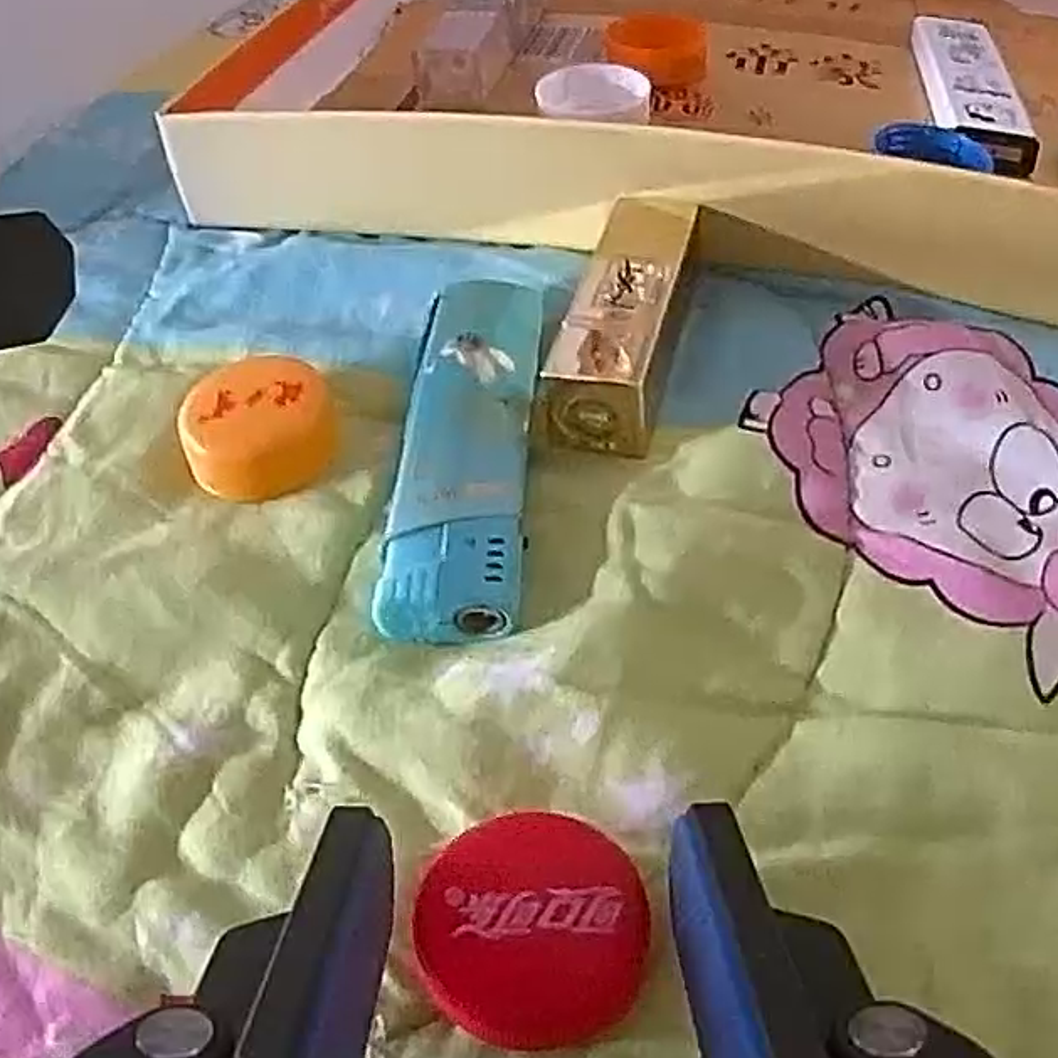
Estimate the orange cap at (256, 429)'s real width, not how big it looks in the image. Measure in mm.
29 millimeters

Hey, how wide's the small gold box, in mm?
20 millimeters

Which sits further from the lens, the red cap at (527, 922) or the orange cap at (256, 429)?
the orange cap

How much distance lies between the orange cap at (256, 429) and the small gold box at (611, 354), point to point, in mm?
65 millimeters

